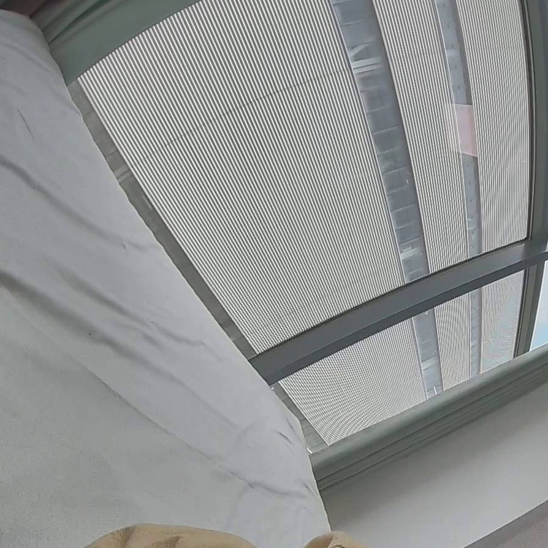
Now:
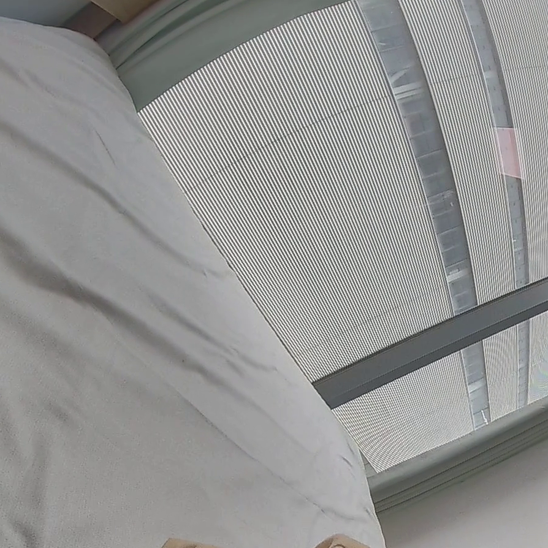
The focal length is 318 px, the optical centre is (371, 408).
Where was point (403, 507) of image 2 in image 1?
[351, 482]
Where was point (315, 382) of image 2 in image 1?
[258, 355]
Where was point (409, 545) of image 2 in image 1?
[357, 519]
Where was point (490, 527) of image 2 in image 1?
[436, 499]
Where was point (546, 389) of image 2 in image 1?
[493, 363]
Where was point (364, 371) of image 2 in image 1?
[302, 345]
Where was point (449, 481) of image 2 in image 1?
[395, 455]
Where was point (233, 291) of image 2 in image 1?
[159, 264]
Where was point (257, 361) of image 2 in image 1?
[180, 335]
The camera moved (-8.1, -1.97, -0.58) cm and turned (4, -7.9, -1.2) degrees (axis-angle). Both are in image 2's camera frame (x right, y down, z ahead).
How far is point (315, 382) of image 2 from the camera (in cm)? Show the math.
Same point in image 1: (258, 355)
Lens distortion: small
With the camera's turn undone = (258, 355) rotated by (-4, 7.9, 1.2) degrees = (307, 377)
Shift in x = 307 - 315 = -8 px, too small to triangulate
Estimated depth ≈ 158.0 cm
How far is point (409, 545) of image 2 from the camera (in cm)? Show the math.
Same point in image 1: (357, 519)
Lens distortion: too large to triangulate
Estimated depth ≈ 205.8 cm
